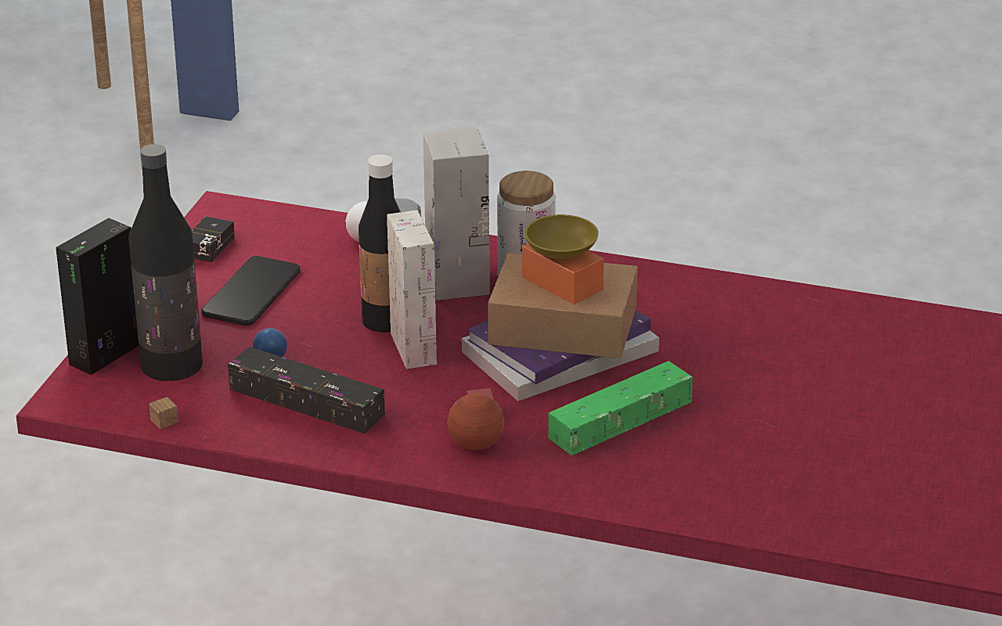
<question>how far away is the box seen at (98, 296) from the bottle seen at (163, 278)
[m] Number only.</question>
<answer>0.10</answer>
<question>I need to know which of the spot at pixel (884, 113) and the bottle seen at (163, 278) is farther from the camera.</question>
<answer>spot at pixel (884, 113)</answer>
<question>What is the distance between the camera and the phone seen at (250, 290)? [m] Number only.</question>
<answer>3.25</answer>
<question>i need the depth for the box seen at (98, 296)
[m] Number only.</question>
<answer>3.06</answer>
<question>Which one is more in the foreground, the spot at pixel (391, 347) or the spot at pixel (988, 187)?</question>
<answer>spot at pixel (391, 347)</answer>
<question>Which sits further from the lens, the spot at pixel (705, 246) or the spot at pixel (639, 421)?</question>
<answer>spot at pixel (705, 246)</answer>
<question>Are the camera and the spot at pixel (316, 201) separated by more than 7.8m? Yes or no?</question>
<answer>No.</answer>
